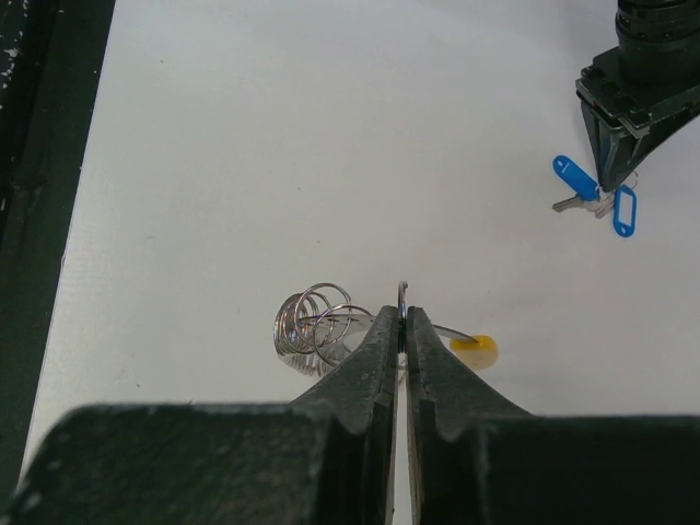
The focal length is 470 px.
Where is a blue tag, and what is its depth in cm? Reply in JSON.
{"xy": [575, 177], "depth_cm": 39.2}
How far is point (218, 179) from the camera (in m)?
0.288
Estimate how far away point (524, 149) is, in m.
0.386
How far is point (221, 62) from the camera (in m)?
0.311
